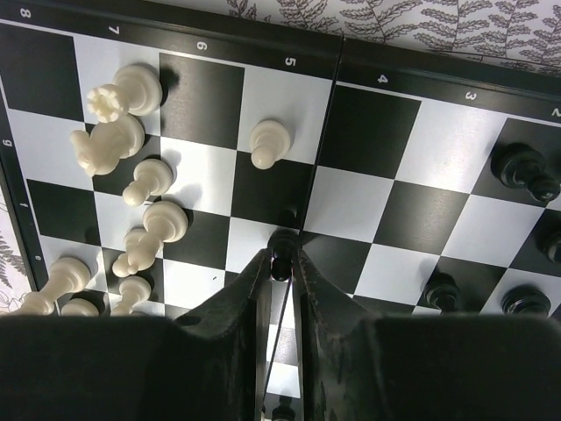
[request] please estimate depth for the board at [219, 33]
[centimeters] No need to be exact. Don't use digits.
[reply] Twelve centimetres.
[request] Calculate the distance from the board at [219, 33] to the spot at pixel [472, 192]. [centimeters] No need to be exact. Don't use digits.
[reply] Eleven centimetres.
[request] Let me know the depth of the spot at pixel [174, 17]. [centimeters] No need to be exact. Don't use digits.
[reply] Twelve centimetres.
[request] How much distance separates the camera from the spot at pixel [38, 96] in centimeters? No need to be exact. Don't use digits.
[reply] Thirteen centimetres.
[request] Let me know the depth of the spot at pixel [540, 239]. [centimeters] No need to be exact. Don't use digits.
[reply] Fifteen centimetres.
